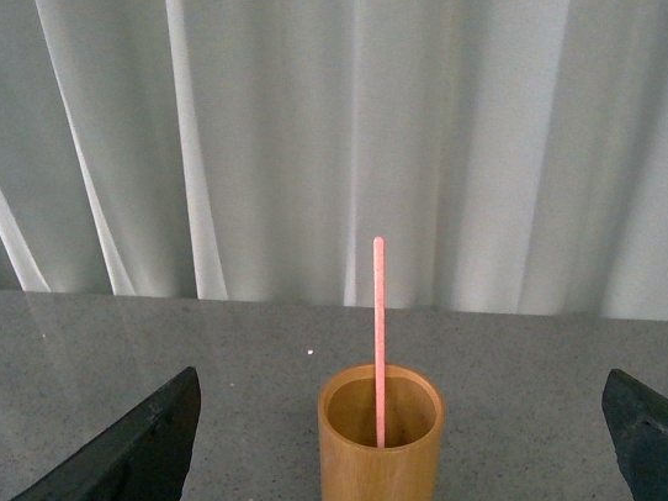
Which is more close to camera, the holder near (378, 489) or the spot at (265, 158)? the holder near (378, 489)
If I'm looking through this camera, how far away is the spot at (218, 397)? 0.504 m
How far is the spot at (312, 53) from me, looking through this camera? 0.517 m
closest to cam between the spot at (551, 496) and the spot at (210, 357)? the spot at (551, 496)
distance from camera to the spot at (306, 30)? 0.507 m
